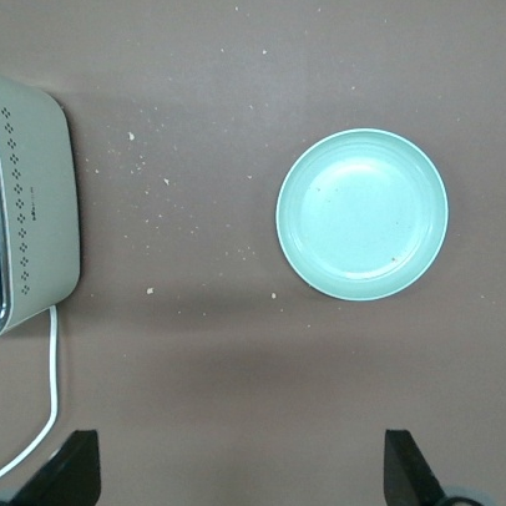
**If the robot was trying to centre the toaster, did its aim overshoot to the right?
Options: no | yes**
yes

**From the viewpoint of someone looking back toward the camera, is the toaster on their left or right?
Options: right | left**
right

